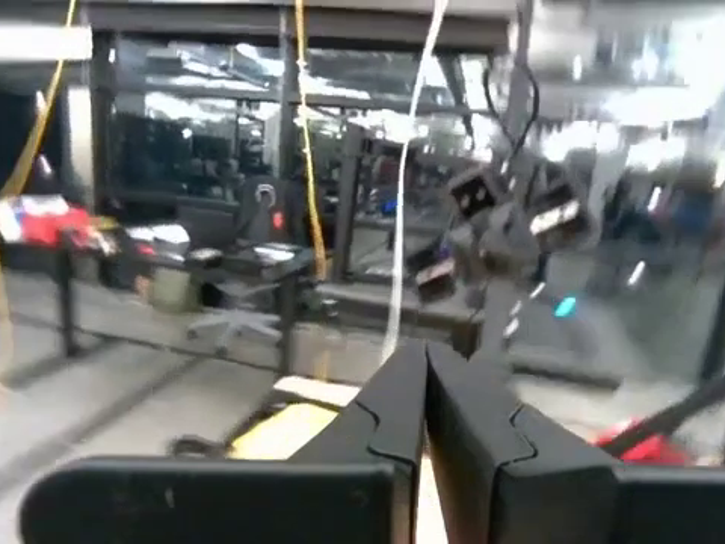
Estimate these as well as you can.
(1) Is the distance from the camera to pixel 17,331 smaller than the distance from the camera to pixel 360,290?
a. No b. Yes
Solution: a
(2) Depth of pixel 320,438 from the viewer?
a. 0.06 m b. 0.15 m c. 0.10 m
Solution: a
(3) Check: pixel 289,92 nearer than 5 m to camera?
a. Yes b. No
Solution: a
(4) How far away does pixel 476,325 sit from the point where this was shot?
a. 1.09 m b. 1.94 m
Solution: a
